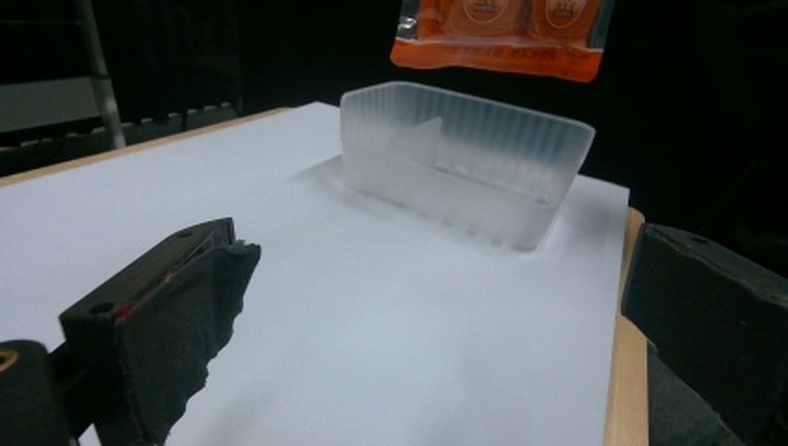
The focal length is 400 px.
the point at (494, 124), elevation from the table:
0.072 m
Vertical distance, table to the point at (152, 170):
0.000 m
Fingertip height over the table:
0.138 m
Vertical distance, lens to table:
0.195 m
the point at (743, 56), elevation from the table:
0.178 m
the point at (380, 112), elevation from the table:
0.067 m
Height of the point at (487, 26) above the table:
0.176 m
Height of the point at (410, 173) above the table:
0.042 m
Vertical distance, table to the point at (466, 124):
0.064 m
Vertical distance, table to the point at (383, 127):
0.049 m
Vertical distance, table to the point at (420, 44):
0.157 m
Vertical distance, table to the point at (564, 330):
0.000 m
